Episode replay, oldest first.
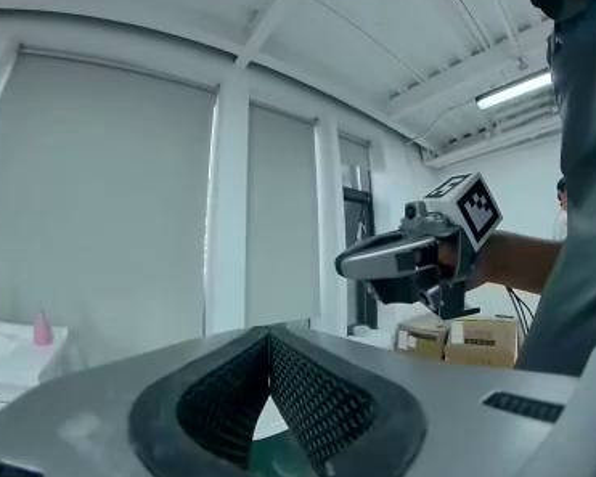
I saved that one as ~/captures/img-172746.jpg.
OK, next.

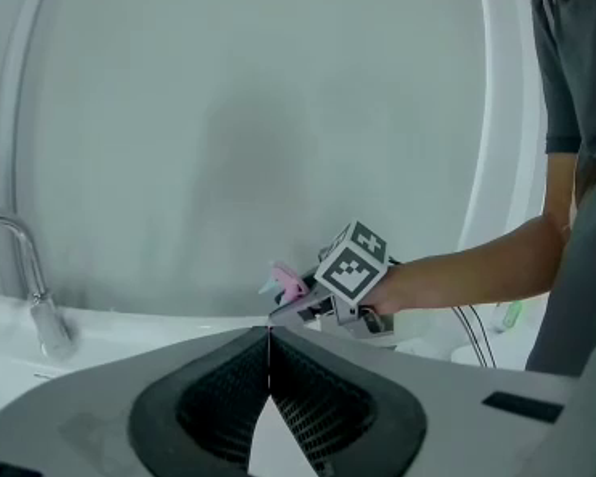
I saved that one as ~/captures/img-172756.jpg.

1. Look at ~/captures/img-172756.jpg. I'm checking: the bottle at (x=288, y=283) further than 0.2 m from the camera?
Yes.
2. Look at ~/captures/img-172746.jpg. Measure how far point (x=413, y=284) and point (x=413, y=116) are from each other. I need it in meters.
Roughly 3.04 m.
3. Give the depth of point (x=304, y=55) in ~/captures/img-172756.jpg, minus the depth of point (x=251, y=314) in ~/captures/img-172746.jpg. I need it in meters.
-1.19 m.
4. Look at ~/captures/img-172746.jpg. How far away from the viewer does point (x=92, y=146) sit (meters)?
Roughly 1.11 m.
